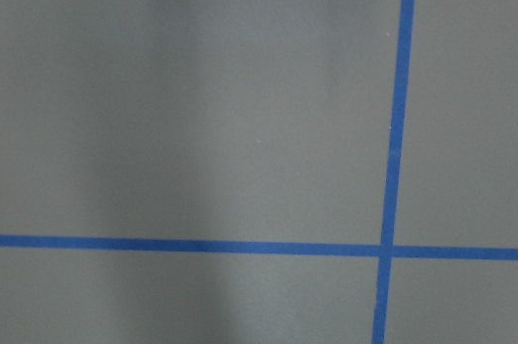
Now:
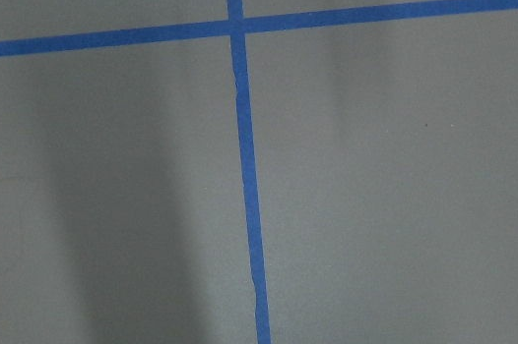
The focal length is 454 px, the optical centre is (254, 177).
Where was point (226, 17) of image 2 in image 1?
[378, 243]
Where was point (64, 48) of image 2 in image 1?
[236, 251]
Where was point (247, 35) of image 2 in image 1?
[394, 259]
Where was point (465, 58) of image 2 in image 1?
out of view
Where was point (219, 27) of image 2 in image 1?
[371, 249]
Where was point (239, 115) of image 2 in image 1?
[376, 321]
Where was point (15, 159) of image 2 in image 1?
[175, 335]
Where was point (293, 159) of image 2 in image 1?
out of view
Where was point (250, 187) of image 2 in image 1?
out of view
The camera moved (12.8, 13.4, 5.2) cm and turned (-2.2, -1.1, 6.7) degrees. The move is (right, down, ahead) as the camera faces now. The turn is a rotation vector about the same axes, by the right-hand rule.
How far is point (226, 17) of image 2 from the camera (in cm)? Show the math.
Match in image 1: (378, 243)
Lens distortion: small
Without the rotation = (378, 243) rotated by (2.2, 1.1, -6.7) degrees = (393, 210)
Parallax in y = 210 − 17 = 193 px
Pixels from centre = 210 − 177 = 33 px
Depth = (focal length × move down − pixels from centre × move ahead) ÷ parallax = (454 × 13.4 − 33 × 5.2) ÷ 193 = (6083.6 − 171.6) ÷ 193 = 5912 ÷ 193 = 30.6 cm
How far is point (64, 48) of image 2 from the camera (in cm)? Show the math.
Match in image 1: (236, 251)
Lens distortion: small
Without the rotation = (236, 251) rotated by (2.2, 1.1, -6.7) degrees = (252, 234)
Parallax in x = 252 − 64 = 188 px
Pixels from centre = 252 − 254 = -2 px
Depth = (focal length × move right − pixels from centre × move ahead) ÷ parallax = (454 × 12.8 − (-2) × 5.2) ÷ 188 = (5811.2 − (-10.4)) ÷ 188 = 5821.6 ÷ 188 = 31.0 cm
